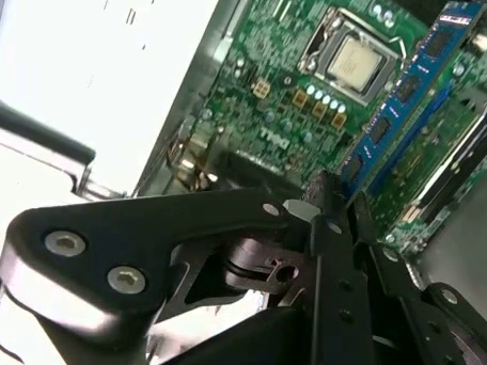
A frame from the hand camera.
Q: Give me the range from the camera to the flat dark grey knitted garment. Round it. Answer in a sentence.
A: I don't see a flat dark grey knitted garment.
Q: check: width of the processor < 0.8 inches? (Y/N)
A: N
